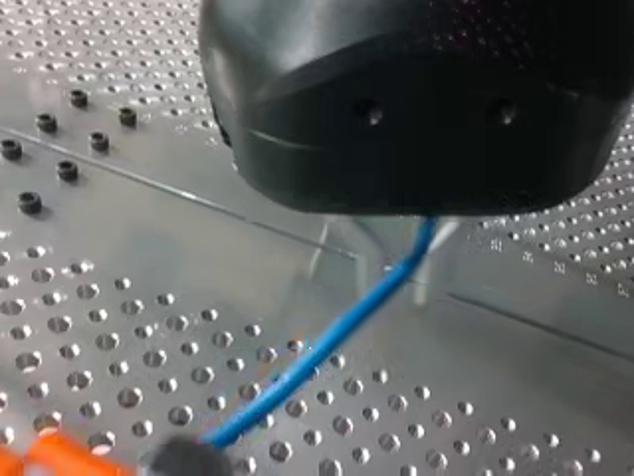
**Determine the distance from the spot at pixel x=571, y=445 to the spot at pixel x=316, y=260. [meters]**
Approx. 0.146 meters.

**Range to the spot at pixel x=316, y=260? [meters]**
Approx. 0.307 meters.

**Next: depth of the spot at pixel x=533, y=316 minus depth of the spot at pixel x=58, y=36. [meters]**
Approx. -0.095 meters.

